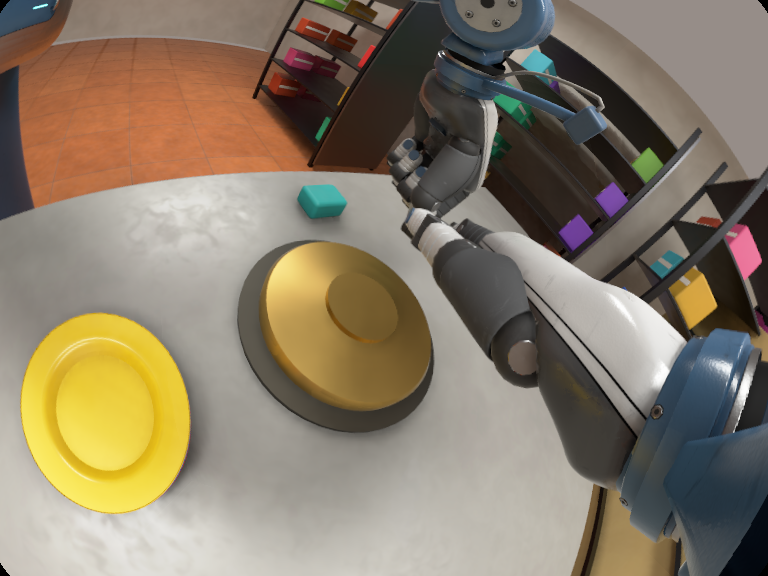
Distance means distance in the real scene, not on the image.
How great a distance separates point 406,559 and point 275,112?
11.988 ft

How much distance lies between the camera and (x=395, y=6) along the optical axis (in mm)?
2014

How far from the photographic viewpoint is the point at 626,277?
7.207ft

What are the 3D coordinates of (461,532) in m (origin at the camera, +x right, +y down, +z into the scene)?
(0.107, 0.338, 0.281)

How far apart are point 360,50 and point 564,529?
16.956ft

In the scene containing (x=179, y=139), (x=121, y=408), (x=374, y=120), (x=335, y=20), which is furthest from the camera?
(x=335, y=20)

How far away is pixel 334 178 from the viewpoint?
2.068 feet

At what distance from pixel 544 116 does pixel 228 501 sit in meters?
3.432

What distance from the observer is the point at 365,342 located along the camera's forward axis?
0.343 metres

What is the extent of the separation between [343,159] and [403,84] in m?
0.902

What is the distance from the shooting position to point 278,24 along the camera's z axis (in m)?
4.174

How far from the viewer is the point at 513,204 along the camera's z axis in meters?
2.810

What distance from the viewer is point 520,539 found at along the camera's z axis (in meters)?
0.306

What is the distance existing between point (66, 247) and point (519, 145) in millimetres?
3359

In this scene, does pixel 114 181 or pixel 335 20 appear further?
pixel 335 20

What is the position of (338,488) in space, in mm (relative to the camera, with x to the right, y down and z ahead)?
(-50, 220, 256)

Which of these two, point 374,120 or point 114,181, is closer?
point 114,181

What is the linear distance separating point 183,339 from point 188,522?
19.5 cm

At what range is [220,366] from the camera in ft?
0.880

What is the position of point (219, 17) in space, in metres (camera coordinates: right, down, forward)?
(-3.424, -5.630, 3.256)

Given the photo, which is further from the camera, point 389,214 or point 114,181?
point 114,181

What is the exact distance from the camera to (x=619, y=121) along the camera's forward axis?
5.242 feet

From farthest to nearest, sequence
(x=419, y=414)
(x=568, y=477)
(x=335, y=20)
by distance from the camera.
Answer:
1. (x=335, y=20)
2. (x=568, y=477)
3. (x=419, y=414)
